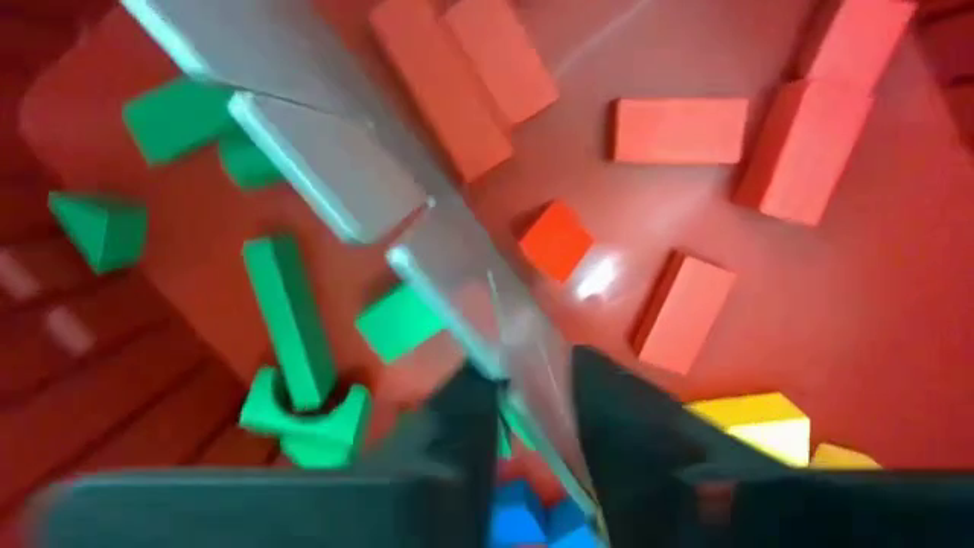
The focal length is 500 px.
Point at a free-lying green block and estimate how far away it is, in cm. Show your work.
Location: (177, 116)
Edges: (167, 84), (197, 146)
Span in pixels = √((197 − 167)² + (146 − 84)²) = 69 px
Physical span ≈ 3.0 cm
Depth = focal length × physical span ÷ span in pixels = 500 × 3.0 ÷ 69 = 21.7 cm
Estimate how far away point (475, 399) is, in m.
0.08
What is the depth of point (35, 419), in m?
0.19
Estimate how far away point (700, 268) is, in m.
0.25
